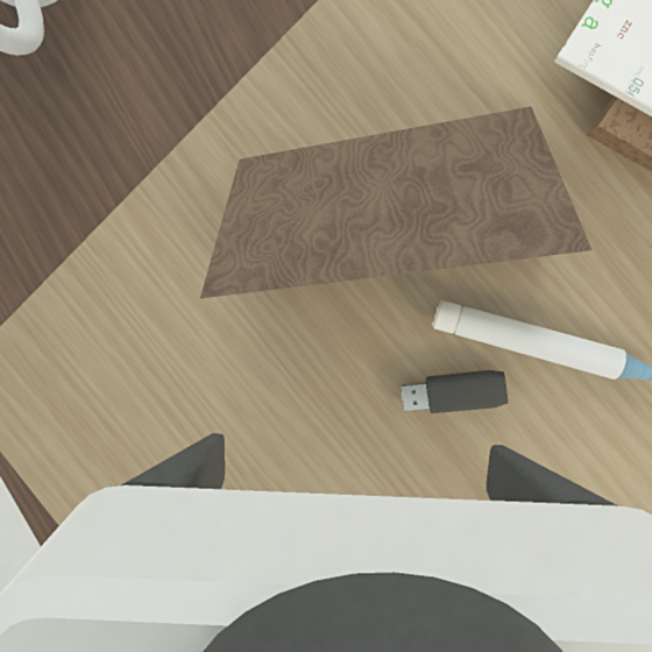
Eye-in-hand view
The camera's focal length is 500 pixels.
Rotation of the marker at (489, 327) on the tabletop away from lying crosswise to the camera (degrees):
15
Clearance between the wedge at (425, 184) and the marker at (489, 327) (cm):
1.5
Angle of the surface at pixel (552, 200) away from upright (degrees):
44
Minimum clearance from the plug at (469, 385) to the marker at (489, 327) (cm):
1.1
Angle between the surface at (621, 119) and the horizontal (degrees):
0
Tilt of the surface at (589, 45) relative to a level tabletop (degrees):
18
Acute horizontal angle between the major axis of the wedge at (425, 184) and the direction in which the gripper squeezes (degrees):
9
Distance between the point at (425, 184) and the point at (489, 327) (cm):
6.9
